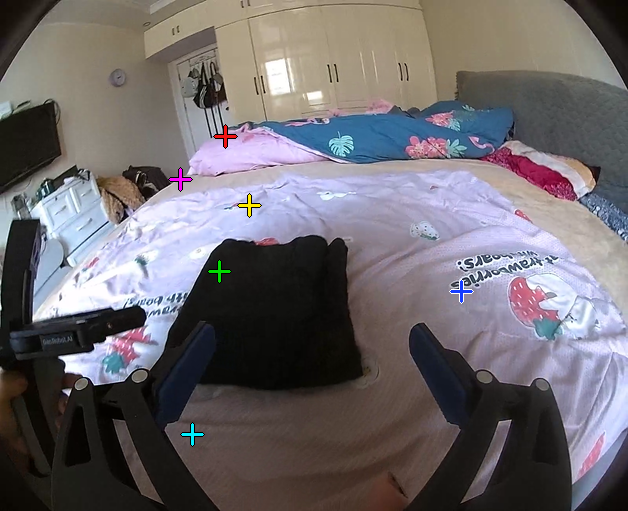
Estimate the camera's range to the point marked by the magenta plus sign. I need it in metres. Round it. 1.35
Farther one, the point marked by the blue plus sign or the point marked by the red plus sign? point marked by the red plus sign
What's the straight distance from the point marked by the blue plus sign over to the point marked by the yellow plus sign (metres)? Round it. 0.55
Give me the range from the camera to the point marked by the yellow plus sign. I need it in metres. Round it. 0.63
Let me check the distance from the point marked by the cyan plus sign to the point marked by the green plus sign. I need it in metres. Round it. 0.21
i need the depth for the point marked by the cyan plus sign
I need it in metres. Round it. 0.16
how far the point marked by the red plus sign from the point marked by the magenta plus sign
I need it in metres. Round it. 0.42
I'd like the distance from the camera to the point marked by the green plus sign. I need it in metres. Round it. 0.30
